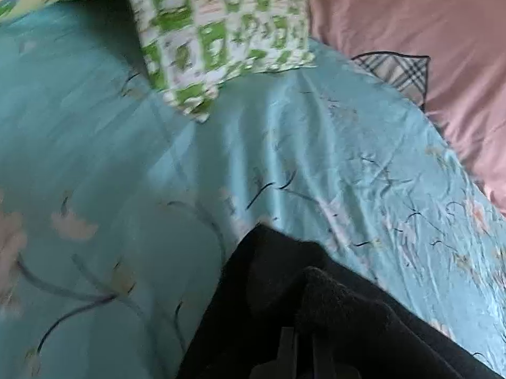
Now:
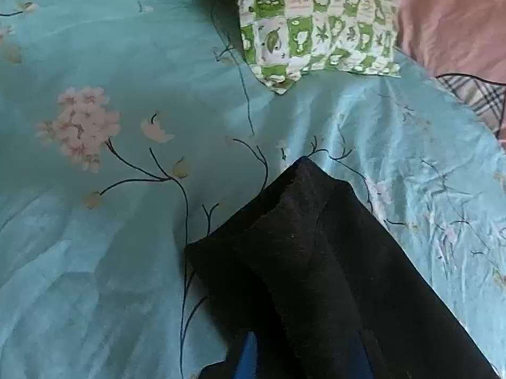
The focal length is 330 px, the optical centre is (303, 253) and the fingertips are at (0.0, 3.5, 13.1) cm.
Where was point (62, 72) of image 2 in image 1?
out of view
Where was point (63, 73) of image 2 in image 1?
out of view
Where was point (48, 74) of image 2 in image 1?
out of view
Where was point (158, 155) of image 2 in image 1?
[87, 263]
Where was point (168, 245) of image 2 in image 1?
out of view
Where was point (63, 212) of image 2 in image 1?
out of view
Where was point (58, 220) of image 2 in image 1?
out of view
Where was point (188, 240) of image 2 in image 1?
[167, 372]
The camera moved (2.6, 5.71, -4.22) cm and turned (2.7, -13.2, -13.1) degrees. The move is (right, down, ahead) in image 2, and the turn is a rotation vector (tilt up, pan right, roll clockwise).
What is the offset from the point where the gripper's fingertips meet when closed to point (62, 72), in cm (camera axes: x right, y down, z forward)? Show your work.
In image 1: out of view, so can't triangulate
Estimated depth: about 16.8 cm
Right of the camera: about -18.0 cm
Down from the camera: about -13.5 cm
Offset = (right, down, depth) - fingertips = (-18.0, -13.5, 16.8) - (0.0, 3.5, 13.1) = (-18.0, -17.0, 3.7) cm
Between the fingers? no
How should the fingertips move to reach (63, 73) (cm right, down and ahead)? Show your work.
In image 1: out of view, so can't triangulate
Estimated depth: about 16.8 cm
Right of the camera: about -17.9 cm
Down from the camera: about -13.4 cm
Offset = (right, down, depth) - fingertips = (-17.9, -13.4, 16.8) - (0.0, 3.5, 13.1) = (-17.9, -16.9, 3.7) cm
Between the fingers? no
